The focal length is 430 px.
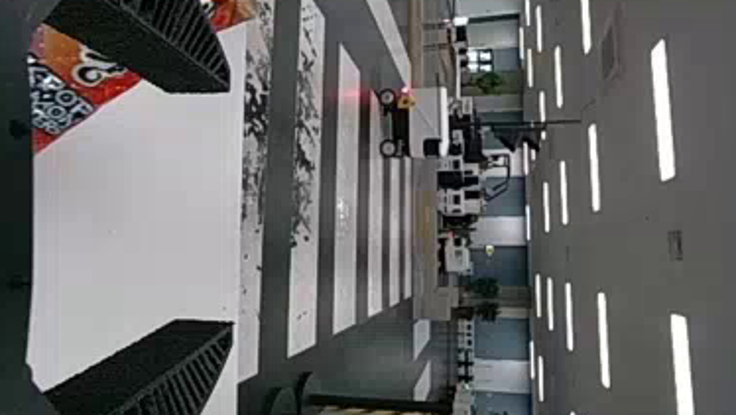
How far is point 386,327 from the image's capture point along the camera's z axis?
4.745 meters

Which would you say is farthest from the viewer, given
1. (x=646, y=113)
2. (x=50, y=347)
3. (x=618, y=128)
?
(x=618, y=128)

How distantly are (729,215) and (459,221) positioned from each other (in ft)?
25.164

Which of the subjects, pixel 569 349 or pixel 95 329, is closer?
pixel 95 329

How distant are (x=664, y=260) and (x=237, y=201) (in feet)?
13.950

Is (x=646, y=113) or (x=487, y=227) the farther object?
(x=487, y=227)

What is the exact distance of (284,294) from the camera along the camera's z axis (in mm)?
2388

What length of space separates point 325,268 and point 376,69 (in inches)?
97.02

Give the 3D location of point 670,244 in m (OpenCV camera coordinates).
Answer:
(2.598, 0.323, 3.522)

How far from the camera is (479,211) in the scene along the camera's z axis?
999.9 cm

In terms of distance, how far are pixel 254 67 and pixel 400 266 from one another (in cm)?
384.1

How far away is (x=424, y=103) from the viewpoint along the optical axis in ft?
14.699

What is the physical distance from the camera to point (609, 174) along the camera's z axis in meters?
5.312

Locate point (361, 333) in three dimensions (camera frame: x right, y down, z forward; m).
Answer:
(-0.058, 1.112, 3.783)

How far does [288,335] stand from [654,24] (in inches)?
166.70

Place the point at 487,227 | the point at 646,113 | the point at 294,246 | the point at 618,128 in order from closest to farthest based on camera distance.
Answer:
the point at 294,246
the point at 646,113
the point at 618,128
the point at 487,227

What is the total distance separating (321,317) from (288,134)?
124.5cm

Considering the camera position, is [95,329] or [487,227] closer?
[95,329]

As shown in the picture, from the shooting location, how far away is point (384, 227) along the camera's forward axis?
15.555ft

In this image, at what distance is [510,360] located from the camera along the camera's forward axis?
1377.9cm

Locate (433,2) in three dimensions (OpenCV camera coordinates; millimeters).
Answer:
(1273, -3951, 8135)

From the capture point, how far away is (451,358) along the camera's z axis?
1230.2 cm

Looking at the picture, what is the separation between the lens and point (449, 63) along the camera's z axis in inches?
387.76
